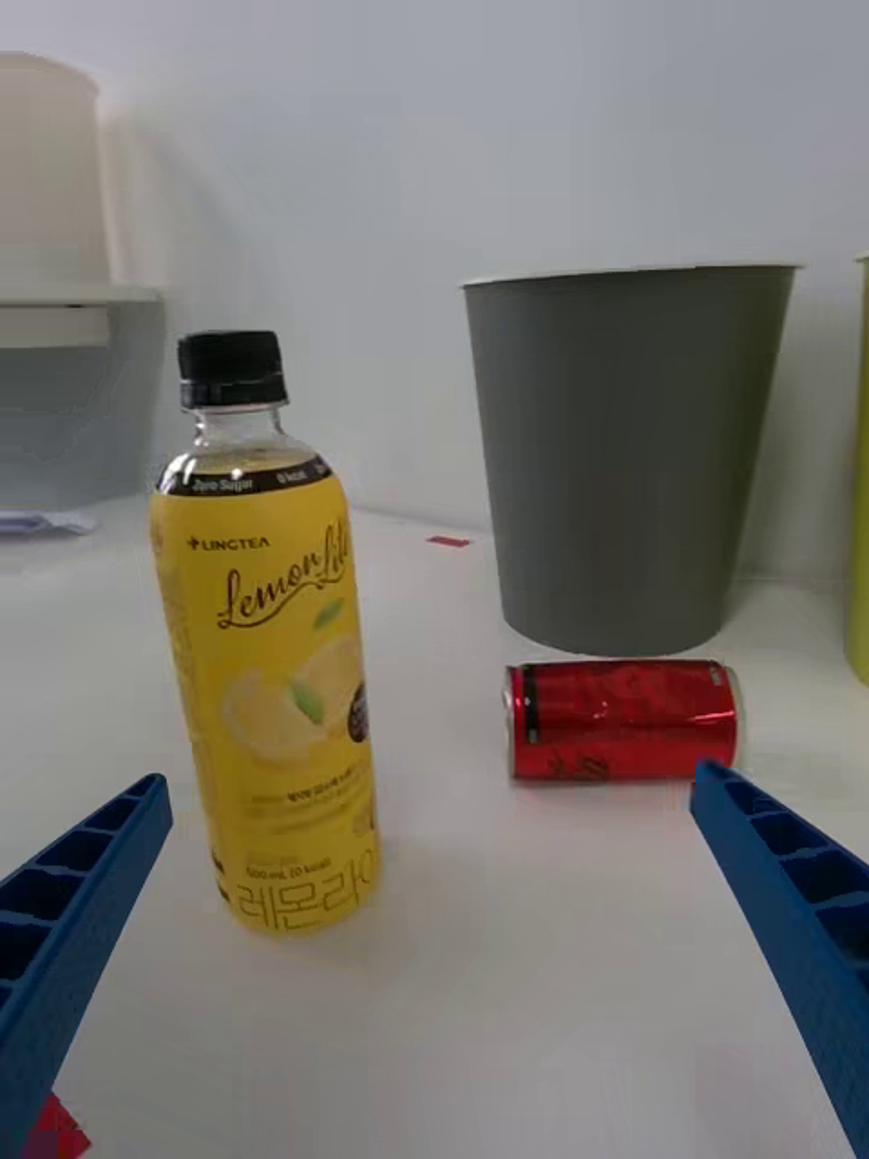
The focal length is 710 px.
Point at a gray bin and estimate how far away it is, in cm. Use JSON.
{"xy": [625, 455], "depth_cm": 39.9}
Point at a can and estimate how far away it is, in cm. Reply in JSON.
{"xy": [621, 719], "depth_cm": 31.2}
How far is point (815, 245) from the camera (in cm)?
47.1
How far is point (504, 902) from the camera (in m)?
0.268
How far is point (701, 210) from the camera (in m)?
0.504
